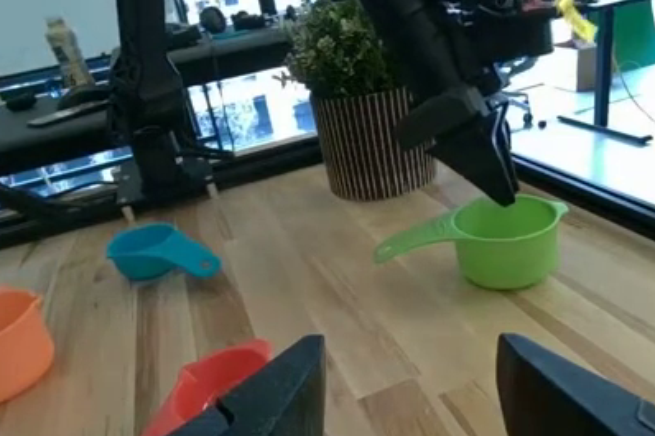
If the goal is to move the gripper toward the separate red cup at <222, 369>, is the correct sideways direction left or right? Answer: left
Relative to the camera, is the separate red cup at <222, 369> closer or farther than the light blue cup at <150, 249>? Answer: closer
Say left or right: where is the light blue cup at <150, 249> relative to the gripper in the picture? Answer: left
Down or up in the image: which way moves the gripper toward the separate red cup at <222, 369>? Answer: down
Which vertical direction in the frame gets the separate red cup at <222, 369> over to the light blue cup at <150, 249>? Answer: up
